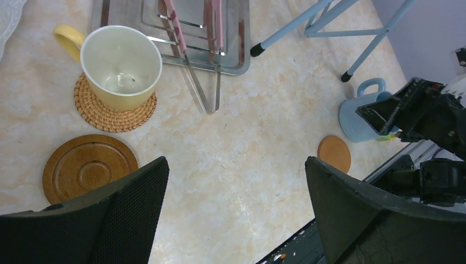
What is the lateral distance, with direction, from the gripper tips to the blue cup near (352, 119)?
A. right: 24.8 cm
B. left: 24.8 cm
A. right: 24.8 cm

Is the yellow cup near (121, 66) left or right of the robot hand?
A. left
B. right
A. left

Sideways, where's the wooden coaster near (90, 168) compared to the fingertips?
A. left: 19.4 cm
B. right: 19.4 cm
A. left: 19.4 cm

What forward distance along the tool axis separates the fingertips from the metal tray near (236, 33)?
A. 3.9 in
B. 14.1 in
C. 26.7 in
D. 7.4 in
B. 14.1 in

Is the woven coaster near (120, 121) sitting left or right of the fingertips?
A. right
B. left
B. left

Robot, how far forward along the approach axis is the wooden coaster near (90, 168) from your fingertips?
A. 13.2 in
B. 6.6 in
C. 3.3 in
C. 3.3 in

